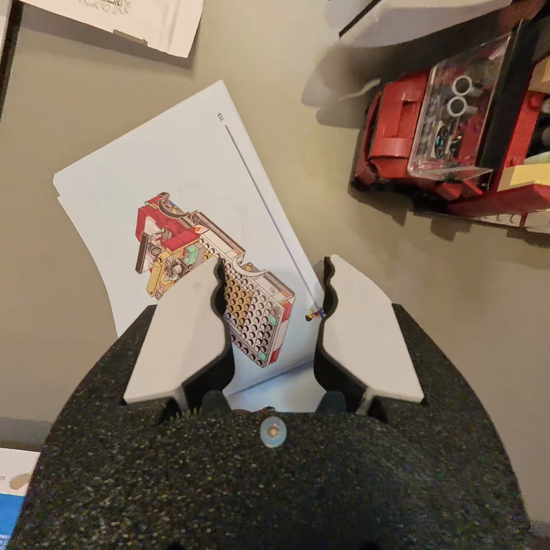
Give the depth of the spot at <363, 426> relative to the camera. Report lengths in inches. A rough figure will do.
2 inches

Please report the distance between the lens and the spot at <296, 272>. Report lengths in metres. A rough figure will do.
0.14 metres

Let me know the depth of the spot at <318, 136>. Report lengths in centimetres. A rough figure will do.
14 centimetres

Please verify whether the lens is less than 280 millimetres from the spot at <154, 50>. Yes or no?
yes

